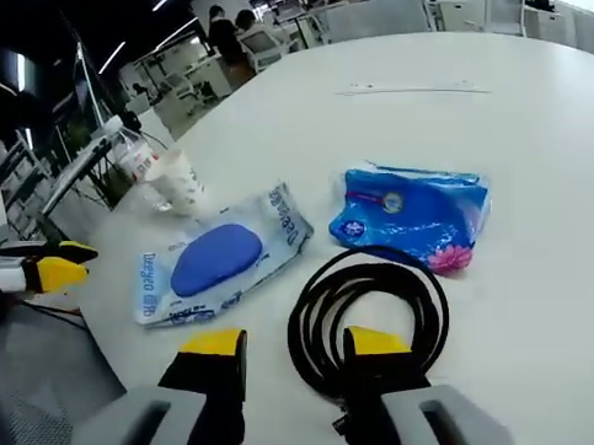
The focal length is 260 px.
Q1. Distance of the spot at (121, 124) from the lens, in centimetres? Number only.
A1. 29.9

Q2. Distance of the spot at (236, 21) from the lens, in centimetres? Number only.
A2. 221.9

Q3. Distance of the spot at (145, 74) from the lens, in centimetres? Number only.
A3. 389.3

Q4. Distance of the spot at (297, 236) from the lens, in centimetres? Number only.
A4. 22.6

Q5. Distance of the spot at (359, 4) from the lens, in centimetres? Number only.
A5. 79.7

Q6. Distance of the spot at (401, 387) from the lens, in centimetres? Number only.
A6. 6.8

